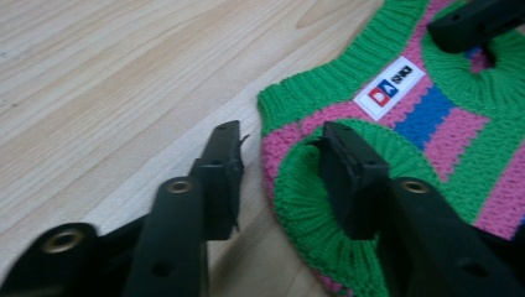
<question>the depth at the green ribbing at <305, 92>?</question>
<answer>12 centimetres</answer>
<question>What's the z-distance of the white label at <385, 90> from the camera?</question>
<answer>12 centimetres</answer>
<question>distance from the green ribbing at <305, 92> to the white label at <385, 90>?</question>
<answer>4 centimetres</answer>
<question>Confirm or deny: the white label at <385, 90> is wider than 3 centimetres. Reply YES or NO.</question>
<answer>NO</answer>
